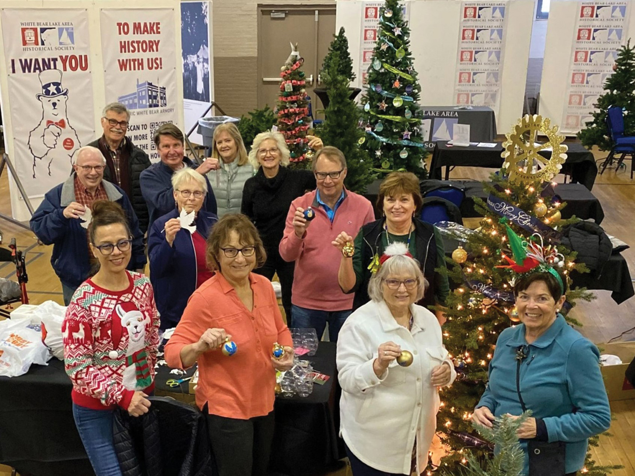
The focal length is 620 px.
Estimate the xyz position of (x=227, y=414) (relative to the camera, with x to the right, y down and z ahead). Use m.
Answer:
(-0.35, 0.69, 2.43)

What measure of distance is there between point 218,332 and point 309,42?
35.7 feet

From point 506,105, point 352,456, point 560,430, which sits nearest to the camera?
point 560,430

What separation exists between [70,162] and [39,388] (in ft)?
15.5

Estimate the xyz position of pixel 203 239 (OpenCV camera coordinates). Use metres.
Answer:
(-0.60, 0.01, 3.28)

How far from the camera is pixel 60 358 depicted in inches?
124

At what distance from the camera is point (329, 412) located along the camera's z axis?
3.00 meters

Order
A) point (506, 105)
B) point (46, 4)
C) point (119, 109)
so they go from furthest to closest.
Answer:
point (506, 105) → point (46, 4) → point (119, 109)

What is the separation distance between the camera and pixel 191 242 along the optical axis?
10.6 feet

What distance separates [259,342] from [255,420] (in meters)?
0.32

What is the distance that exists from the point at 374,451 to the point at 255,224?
6.06ft

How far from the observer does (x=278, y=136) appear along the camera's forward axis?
3.88 m

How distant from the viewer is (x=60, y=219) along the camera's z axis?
140 inches

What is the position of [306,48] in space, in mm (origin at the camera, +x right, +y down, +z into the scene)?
(-223, -3748, 12312)

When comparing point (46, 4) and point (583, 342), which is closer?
point (583, 342)

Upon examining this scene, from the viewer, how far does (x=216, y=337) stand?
226 cm

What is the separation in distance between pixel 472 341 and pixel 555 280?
0.63 m

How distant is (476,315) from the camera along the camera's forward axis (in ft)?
9.44

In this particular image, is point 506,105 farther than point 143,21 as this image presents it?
Yes

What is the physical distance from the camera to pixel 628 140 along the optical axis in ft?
31.1

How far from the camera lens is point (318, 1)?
12.0 meters

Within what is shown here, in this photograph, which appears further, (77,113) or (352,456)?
(77,113)

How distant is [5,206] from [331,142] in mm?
5130
